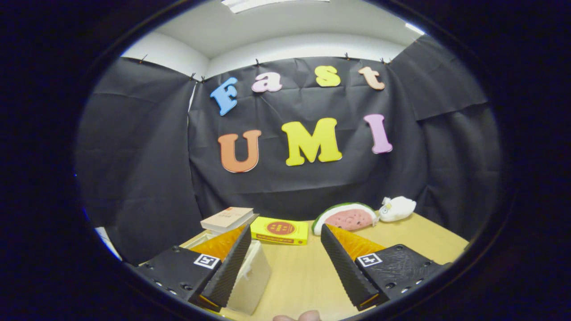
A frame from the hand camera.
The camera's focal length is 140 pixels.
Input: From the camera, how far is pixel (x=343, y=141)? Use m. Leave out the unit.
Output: 0.893
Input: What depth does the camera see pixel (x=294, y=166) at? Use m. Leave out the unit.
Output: 0.922
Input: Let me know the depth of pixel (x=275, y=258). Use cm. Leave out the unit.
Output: 40.4
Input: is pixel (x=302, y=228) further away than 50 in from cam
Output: no
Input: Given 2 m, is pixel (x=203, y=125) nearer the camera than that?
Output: yes
